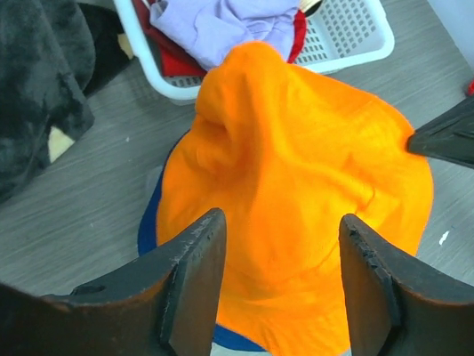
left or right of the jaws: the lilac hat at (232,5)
left
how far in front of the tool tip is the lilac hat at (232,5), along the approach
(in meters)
0.425 metres
